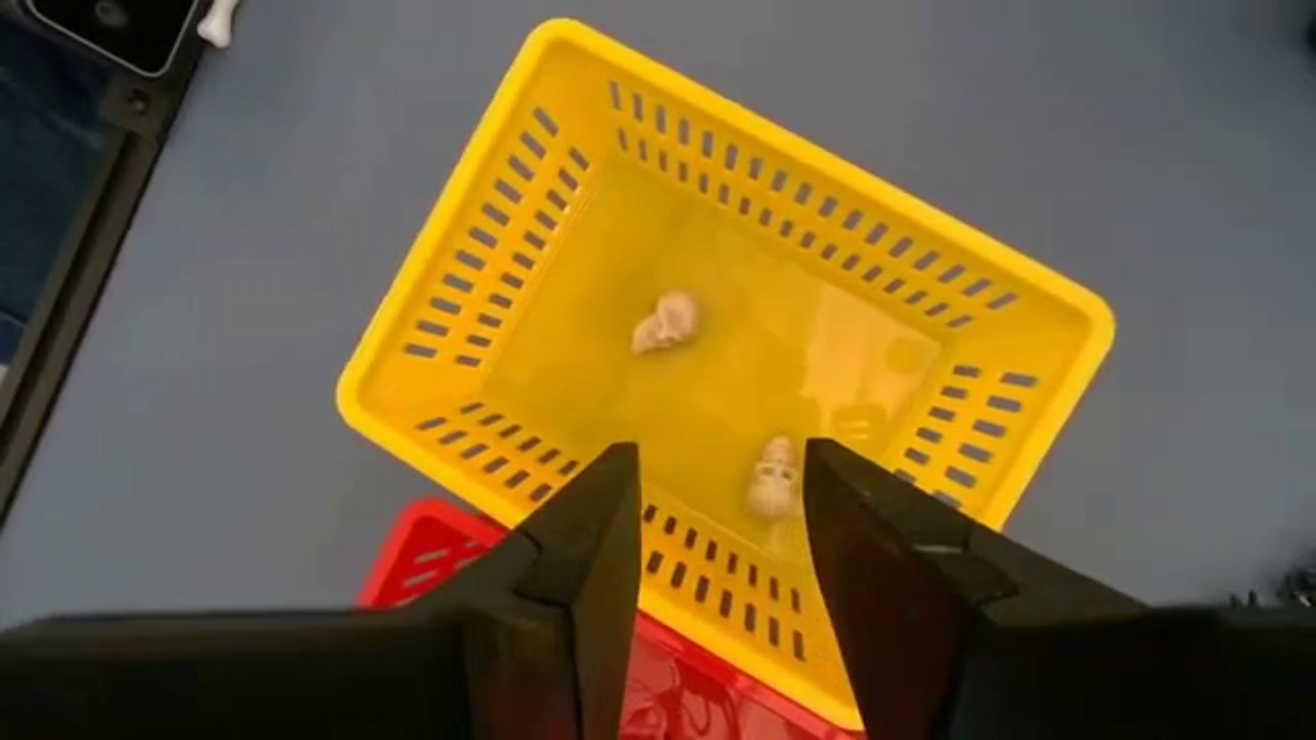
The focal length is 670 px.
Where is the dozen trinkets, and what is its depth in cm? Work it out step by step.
Position in the image: (665, 323)
Opposite edges: (646, 352), (692, 299)
Size in the image = √((692 − 646)² + (352 − 299)²) = 70 px
True size ≈ 2.2 cm
Distance from the camera = focal length × true size / size in the image = 670 × 2.2 / 70 = 21.1 cm
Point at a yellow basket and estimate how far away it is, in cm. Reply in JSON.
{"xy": [517, 309], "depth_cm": 21.3}
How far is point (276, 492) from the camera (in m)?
0.233
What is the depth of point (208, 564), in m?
0.235
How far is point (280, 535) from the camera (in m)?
0.232
